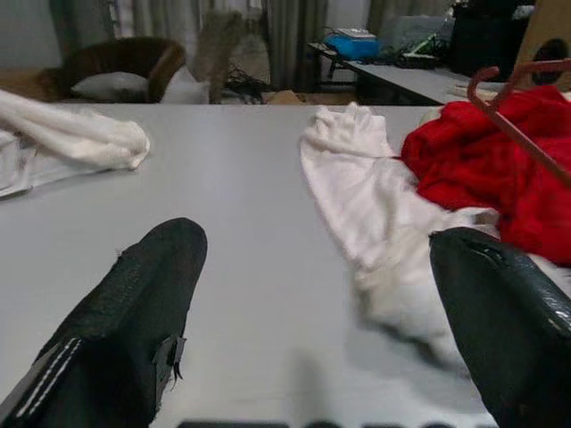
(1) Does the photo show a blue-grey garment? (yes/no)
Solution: No.
(2) Where in the image do you see a white cloth, and how far from the camera (in metres)?
Solution: (374, 215), 0.31 m
